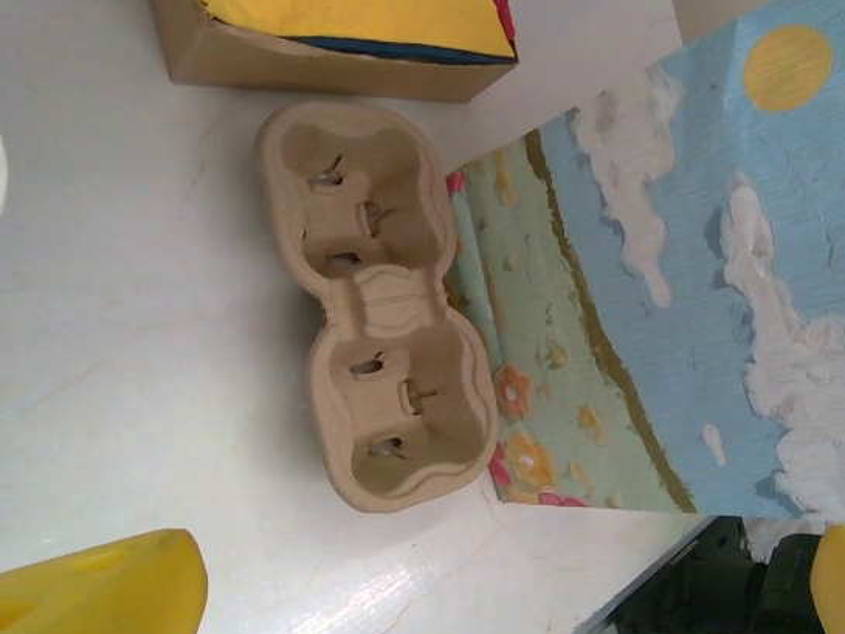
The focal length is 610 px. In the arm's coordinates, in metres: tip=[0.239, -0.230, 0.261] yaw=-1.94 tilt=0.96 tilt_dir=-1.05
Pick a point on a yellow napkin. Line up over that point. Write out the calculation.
Yellow napkin: at (431, 3)
Going straight down, the gripper lands at: (141, 512)
Error right in the picture ≈ 0.107 m
Error up in the picture ≈ 0.289 m
Picture right, in the arm's axes = (cos(yaw), sin(yaw)) = (cos(-1.94), sin(-1.94)) = (-0.361, -0.933)
Picture up, in the arm's axes = (-sin(yaw), cos(yaw)) = (0.933, -0.361)
Move = error right × picture right + error up × picture up = 0.107 × (-0.361, -0.933) + 0.289 × (0.933, -0.361) = (0.231, -0.204) m
Target = tip + move = (0.239, -0.230) + (0.231, -0.204) = (0.470, -0.434) m
Length of the move = √(0.231² + (-0.204)²) = 0.308 m
Lined up already (within 0.02 m)? 0.308 ≥ 0.02, so no
